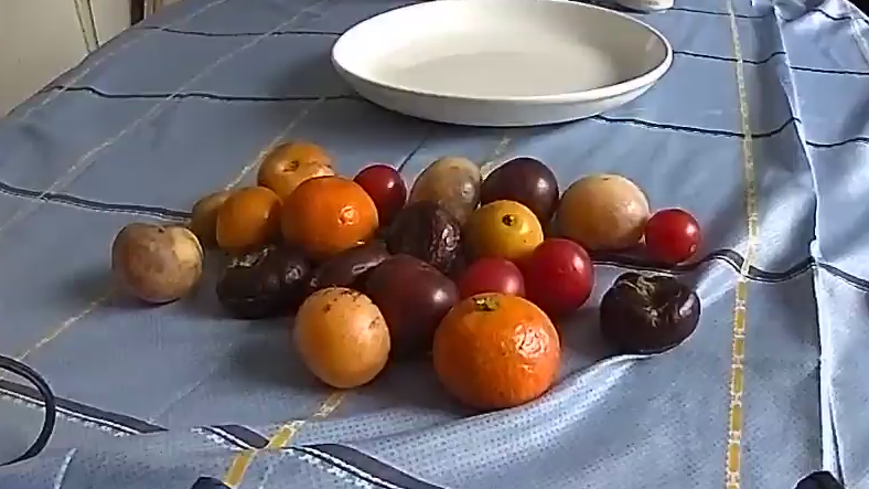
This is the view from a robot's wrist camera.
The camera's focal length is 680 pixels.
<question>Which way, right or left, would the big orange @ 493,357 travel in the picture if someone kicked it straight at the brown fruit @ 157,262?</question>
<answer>left</answer>
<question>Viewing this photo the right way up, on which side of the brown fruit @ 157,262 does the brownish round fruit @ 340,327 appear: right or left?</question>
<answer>right</answer>
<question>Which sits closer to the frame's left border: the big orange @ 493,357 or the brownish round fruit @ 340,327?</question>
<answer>the brownish round fruit</answer>
